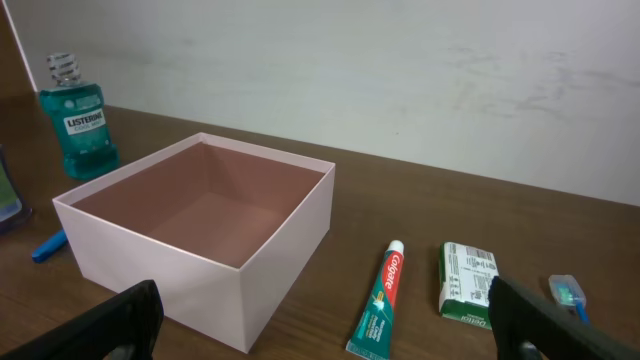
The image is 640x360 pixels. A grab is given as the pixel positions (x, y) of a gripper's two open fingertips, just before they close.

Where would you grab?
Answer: [[539, 290], [589, 303]]

